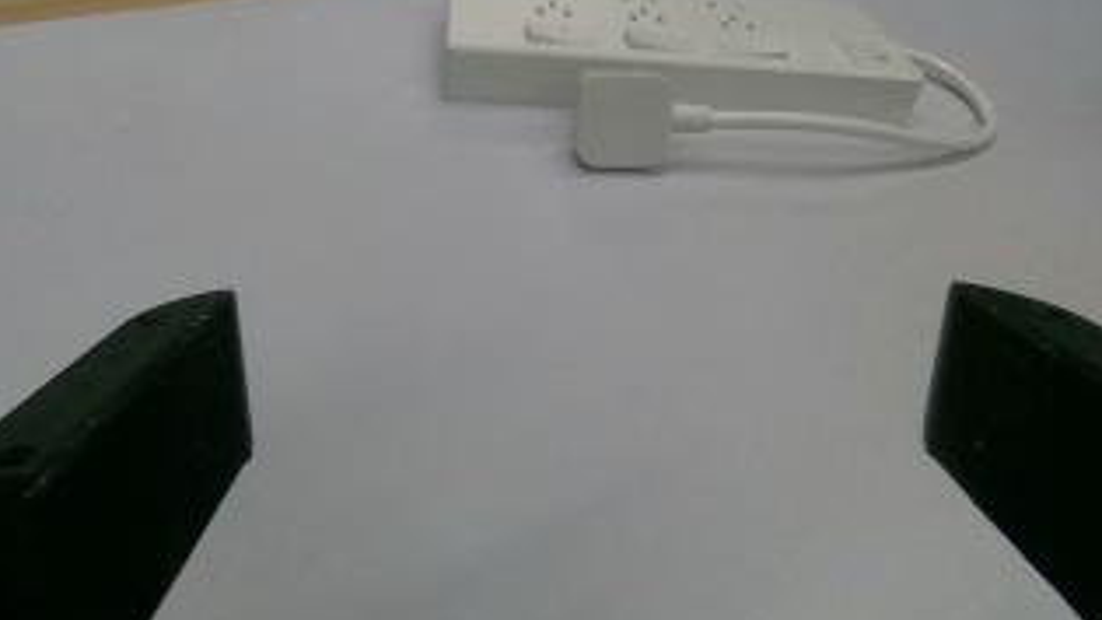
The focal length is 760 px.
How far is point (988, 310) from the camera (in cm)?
8.5
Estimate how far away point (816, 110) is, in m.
0.344
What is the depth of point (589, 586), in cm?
17.2
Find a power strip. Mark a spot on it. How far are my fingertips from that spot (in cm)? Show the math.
Where the fingertips would meet: at (572, 324), depth ≈ 11.4 cm
Power strip: at (781, 54), depth ≈ 33.8 cm
Forward = object depth - fingertip depth = 33.8 - 11.4 = 22.4 cm
Right of the fingertips ≈ 11.3 cm
Down from the fingertips ≈ -10.6 cm
Distance = sqrt(forward^2 + right^2 + down^2) = sqrt(22.4^2 + 11.3^2 + (-10.6)^2) = 27.2 cm
